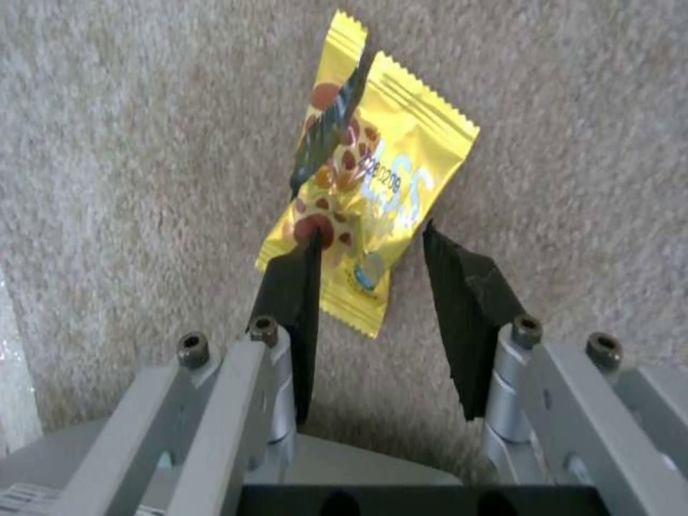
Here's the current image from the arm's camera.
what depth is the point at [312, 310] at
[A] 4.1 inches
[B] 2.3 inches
A
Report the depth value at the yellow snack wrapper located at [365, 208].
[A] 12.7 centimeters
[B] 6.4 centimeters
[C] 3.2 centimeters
A
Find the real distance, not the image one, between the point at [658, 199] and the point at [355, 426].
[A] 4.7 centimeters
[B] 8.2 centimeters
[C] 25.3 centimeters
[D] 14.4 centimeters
D
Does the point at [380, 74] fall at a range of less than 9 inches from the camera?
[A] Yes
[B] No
A
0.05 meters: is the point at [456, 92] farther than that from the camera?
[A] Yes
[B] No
A
